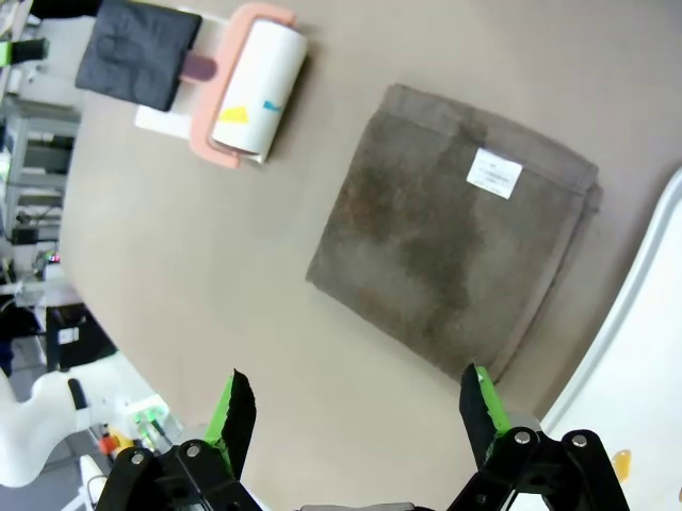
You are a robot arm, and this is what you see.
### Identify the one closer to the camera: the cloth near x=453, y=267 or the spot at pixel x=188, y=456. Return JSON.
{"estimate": "spot at pixel x=188, y=456"}

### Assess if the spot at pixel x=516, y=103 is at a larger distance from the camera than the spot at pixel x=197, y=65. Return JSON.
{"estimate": false}

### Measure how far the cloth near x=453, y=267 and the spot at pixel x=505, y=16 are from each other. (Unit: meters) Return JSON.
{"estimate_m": 0.186}

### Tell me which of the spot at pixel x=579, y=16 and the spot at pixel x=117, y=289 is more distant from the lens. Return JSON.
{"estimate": "spot at pixel x=117, y=289"}

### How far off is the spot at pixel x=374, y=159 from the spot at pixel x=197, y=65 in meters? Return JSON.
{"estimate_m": 0.158}

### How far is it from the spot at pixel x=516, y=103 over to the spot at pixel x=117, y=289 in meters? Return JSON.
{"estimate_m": 0.516}

